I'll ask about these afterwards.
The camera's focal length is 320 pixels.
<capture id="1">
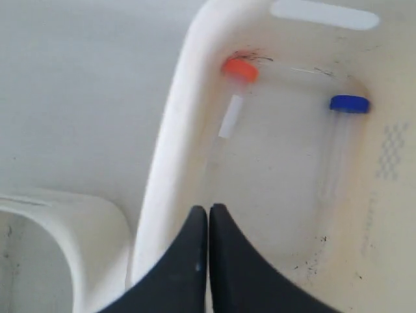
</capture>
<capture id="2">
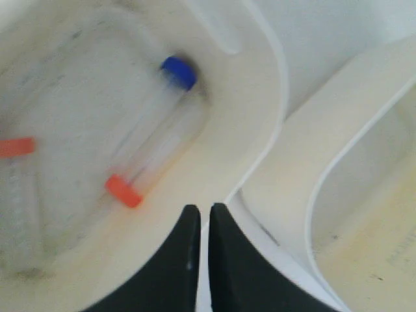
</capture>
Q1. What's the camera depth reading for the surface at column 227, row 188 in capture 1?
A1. ~0.343 meters.

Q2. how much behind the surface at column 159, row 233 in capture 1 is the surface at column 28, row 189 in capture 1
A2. ~0.135 meters.

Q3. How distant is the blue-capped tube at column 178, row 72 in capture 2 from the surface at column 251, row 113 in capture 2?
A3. ~0.109 meters.

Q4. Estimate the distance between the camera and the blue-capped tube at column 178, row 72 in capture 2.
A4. ~0.302 meters.

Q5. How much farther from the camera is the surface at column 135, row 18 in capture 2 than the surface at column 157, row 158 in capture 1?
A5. 0.088 meters.

